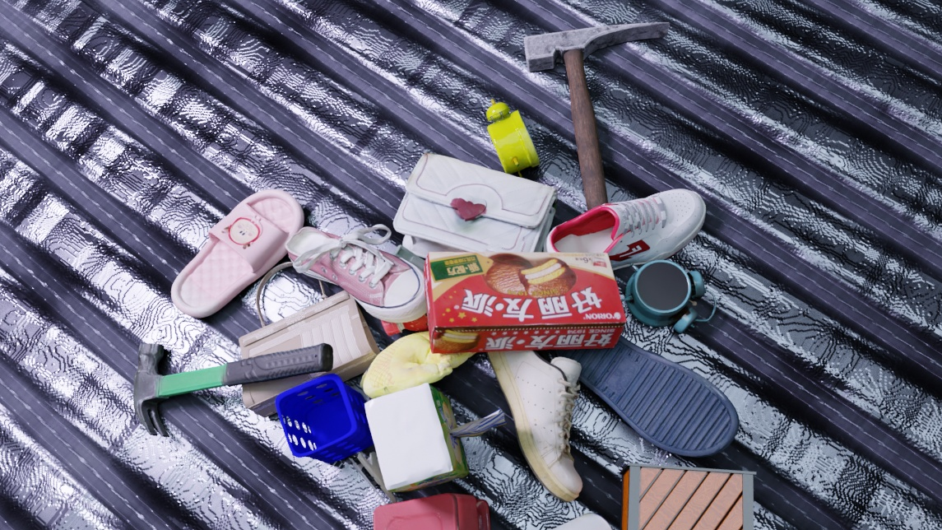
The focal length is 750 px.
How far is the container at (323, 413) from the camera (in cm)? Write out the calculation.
Edges: (283, 432), (365, 401)
Real size across the view ~ 11.0 cm
Size in pixels = sqrt((365 - 283)**2 + (432 - 401)**2) = 88 px
Depth = focal length * real size / size in pixels = 750 * 11.0 / 88 = 93.8 cm
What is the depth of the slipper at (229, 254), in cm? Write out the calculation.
Edges: (176, 307), (295, 199)
Real size across the view ~ 22.6 cm
Size in pixels = sqrt((295 - 176)**2 + (307 - 199)**2) = 161 px
Depth = focal length * real size / size in pixels = 750 * 22.6 / 161 = 105.3 cm
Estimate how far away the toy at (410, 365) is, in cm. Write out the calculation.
Edges: (360, 382), (473, 353)
Real size across the view ~ 14.7 cm
Size in pixels = sqrt((473 - 360)**2 + (382 - 353)**2) = 117 px
Depth = focal length * real size / size in pixels = 750 * 14.7 / 117 = 94.2 cm
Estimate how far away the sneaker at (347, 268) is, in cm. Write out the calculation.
Edges: (292, 236), (426, 313)
Real size across the view ~ 20.4 cm
Size in pixels = sqrt((426 - 292)**2 + (313 - 236)**2) = 155 px
Depth = focal length * real size / size in pixels = 750 * 20.4 / 155 = 98.7 cm
